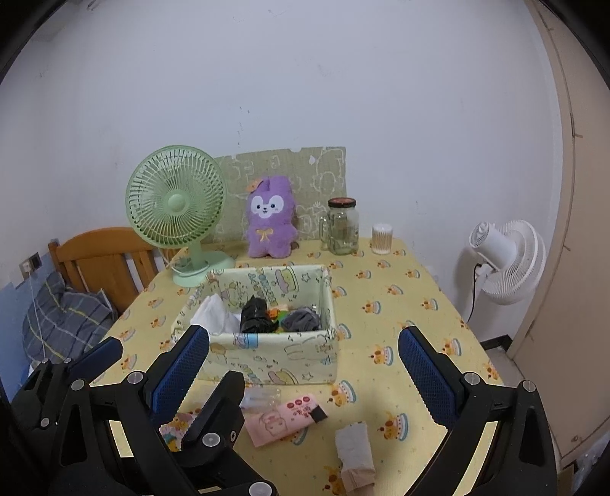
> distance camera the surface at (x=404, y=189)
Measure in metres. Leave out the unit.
0.643
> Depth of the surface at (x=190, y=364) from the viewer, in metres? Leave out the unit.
0.085
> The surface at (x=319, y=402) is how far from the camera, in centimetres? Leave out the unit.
25.1
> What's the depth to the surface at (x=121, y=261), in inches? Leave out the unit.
29.1
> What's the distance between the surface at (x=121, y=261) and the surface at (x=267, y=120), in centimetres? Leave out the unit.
76.4
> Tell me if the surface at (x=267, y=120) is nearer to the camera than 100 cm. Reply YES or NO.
YES
